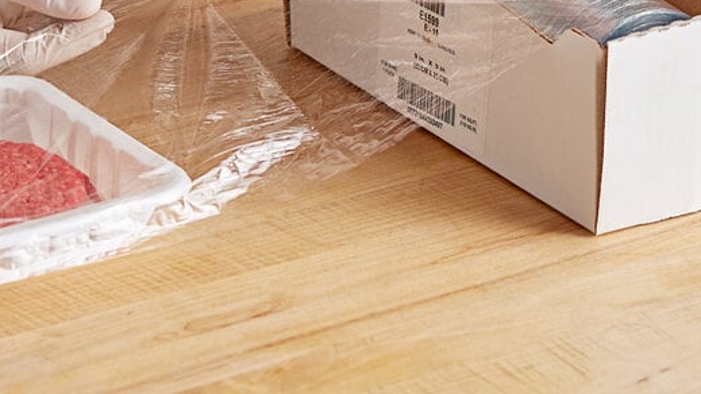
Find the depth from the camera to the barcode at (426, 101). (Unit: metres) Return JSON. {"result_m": 1.149}
